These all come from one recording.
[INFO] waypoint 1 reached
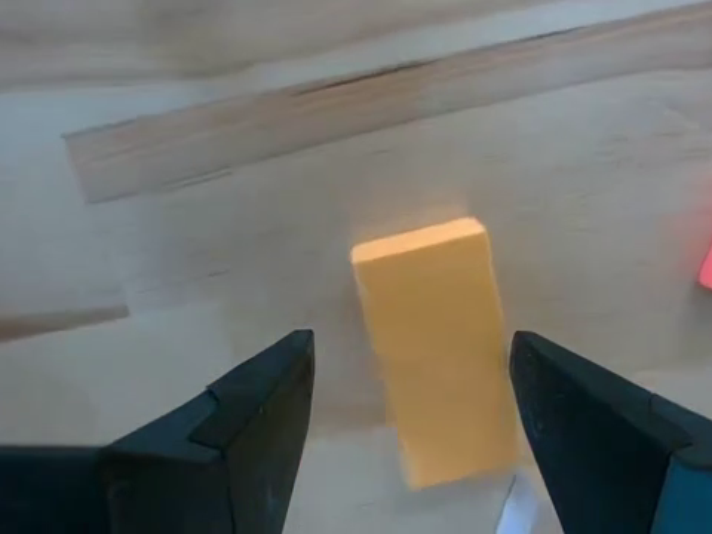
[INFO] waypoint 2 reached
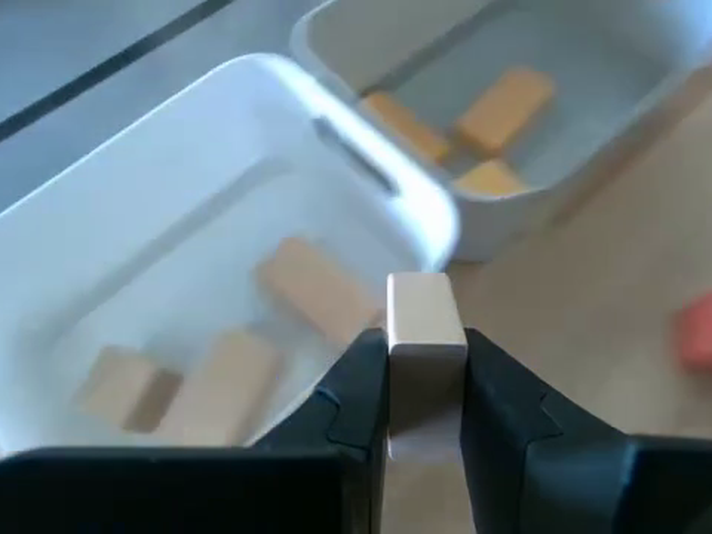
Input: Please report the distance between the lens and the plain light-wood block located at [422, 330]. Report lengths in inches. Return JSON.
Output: {"result_in": 3.6}
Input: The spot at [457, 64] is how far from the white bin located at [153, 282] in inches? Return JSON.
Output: {"result_in": 9.2}
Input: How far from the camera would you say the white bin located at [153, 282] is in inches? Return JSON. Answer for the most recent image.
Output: {"result_in": 10.7}
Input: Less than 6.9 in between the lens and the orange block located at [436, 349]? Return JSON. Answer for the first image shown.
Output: {"result": true}
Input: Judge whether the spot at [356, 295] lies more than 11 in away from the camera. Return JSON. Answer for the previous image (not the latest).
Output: {"result": false}
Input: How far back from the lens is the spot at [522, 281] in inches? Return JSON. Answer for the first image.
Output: {"result_in": 4.7}
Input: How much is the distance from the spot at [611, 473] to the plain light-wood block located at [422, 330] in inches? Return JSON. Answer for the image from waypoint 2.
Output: {"result_in": 2.0}
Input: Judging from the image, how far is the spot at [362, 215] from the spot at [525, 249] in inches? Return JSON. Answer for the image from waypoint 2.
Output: {"result_in": 3.6}
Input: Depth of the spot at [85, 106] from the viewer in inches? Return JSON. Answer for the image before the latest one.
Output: {"result_in": 4.1}
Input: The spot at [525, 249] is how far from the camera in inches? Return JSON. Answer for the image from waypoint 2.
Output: {"result_in": 10.3}
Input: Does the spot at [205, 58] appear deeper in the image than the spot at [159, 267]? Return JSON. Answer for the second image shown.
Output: {"result": true}
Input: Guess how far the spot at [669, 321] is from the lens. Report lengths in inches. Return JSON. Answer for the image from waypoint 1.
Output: {"result_in": 4.9}
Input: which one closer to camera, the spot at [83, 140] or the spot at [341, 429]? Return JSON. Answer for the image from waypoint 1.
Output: {"result": "spot at [83, 140]"}
